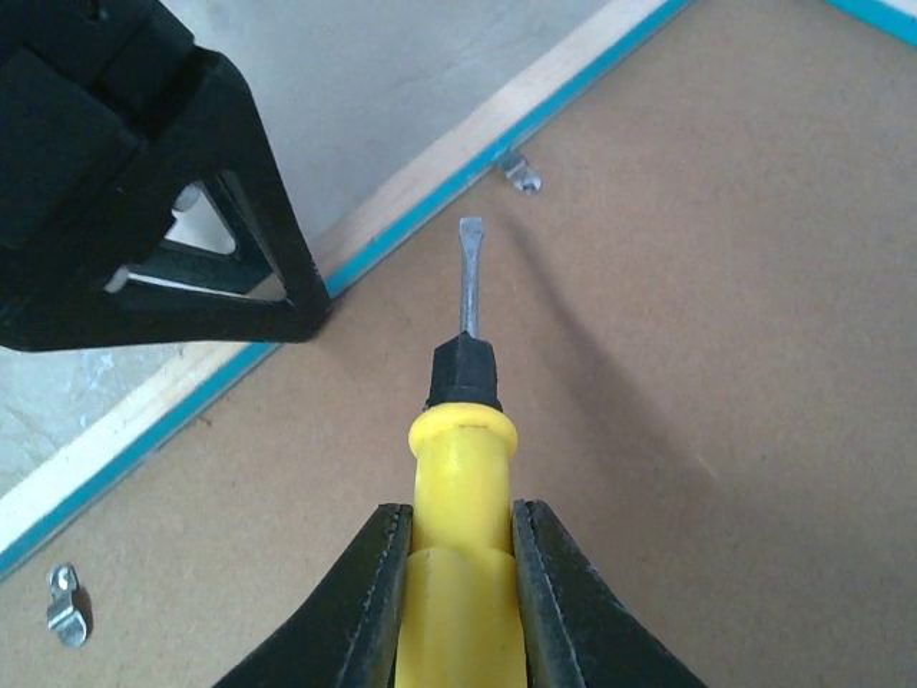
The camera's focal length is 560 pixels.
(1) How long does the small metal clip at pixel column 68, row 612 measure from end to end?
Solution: That's around 2.2 cm.
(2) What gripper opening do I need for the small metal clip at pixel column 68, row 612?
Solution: 1.1 cm, roughly.
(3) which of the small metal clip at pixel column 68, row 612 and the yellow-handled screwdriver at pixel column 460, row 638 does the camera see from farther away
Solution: My answer is the small metal clip.
